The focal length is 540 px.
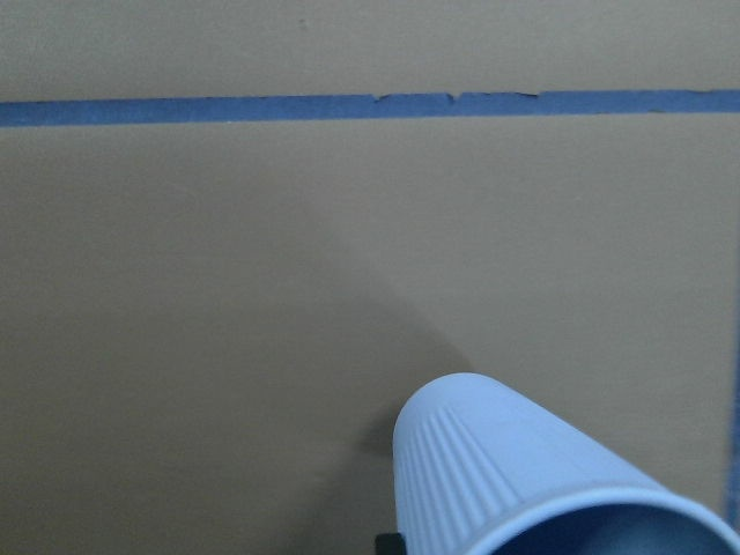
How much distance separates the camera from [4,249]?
0.725ft

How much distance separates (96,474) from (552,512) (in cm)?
19.1

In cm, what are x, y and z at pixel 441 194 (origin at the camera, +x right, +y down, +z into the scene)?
(3.0, -3.7, 22.9)

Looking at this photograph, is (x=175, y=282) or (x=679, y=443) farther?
(x=679, y=443)

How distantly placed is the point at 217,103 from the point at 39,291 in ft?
0.35

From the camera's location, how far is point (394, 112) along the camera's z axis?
225 millimetres

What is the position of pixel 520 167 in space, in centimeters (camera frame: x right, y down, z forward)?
(6.4, -4.9, 23.0)

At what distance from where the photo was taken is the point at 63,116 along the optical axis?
217 millimetres

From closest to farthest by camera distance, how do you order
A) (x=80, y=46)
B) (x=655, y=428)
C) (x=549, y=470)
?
(x=549, y=470) → (x=80, y=46) → (x=655, y=428)

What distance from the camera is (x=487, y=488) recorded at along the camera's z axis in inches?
5.99

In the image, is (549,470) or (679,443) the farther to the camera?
(679,443)

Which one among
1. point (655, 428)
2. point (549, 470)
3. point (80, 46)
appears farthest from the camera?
point (655, 428)

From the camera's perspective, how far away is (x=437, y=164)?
0.23 metres

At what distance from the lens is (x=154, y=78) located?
217mm

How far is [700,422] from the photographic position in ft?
0.81

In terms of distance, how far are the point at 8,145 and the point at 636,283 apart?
27.1cm

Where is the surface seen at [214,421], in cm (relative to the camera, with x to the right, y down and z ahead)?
(-6.8, 6.1, 23.3)

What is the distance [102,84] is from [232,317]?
0.353 ft

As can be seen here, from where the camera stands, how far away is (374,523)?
242 millimetres

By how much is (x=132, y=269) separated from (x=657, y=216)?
8.92 inches

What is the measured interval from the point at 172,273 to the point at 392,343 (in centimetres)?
9.8

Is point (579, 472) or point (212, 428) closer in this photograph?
point (579, 472)

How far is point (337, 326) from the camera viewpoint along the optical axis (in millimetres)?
232
